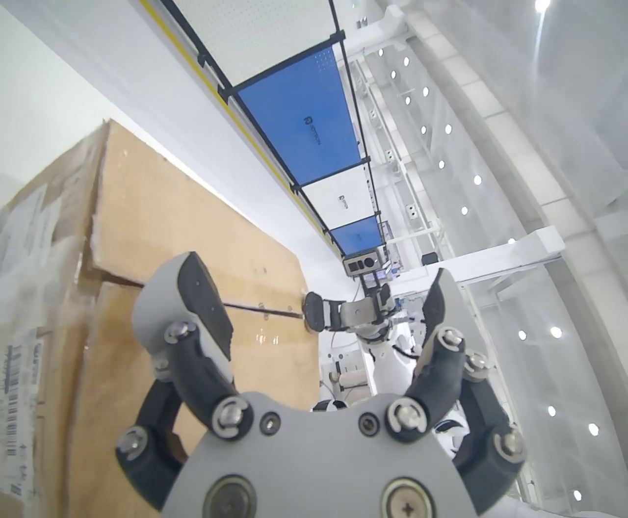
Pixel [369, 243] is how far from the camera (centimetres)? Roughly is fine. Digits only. 526
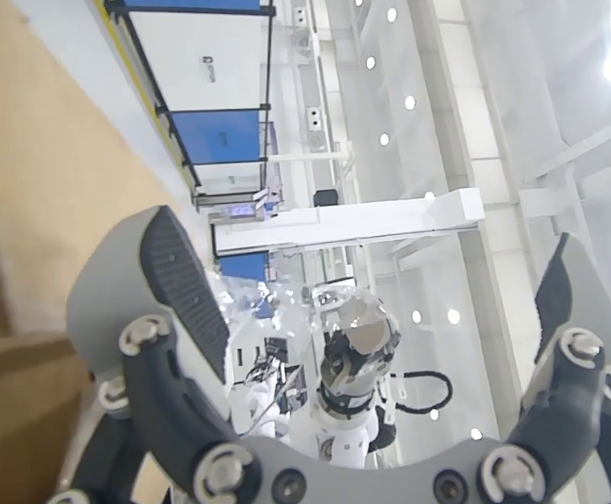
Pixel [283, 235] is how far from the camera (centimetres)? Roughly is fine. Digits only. 733
